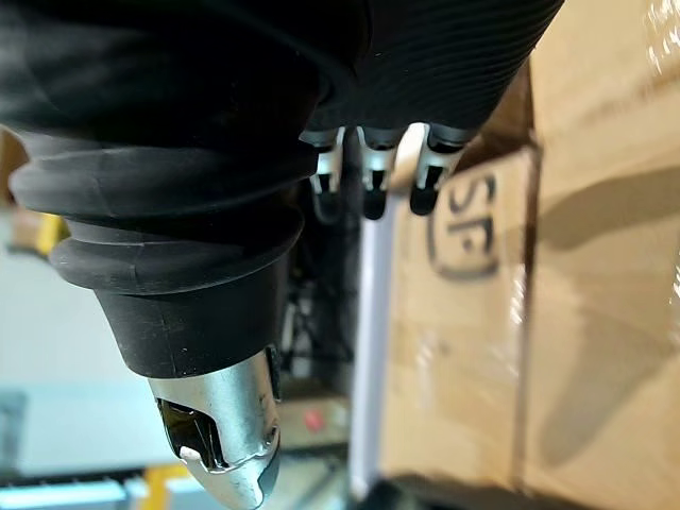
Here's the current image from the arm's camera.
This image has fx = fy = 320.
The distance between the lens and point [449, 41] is 2.5 in.
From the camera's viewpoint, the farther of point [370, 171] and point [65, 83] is point [370, 171].
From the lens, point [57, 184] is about 1.9 in away.
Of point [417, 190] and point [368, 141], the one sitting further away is point [417, 190].
